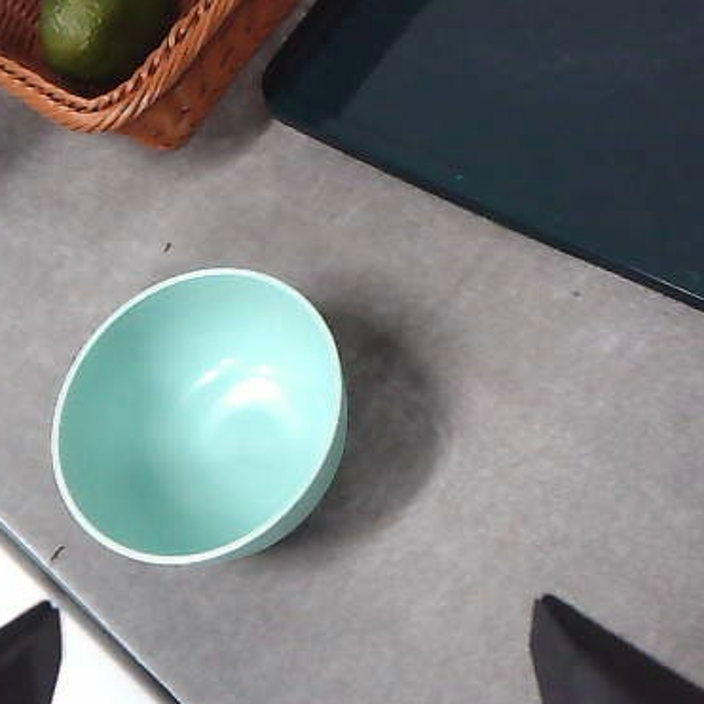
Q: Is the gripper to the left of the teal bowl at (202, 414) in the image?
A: no
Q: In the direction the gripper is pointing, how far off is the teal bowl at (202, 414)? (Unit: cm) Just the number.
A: 25.1
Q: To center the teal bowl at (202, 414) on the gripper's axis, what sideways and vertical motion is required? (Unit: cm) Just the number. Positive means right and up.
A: (-4.2, -6.3)
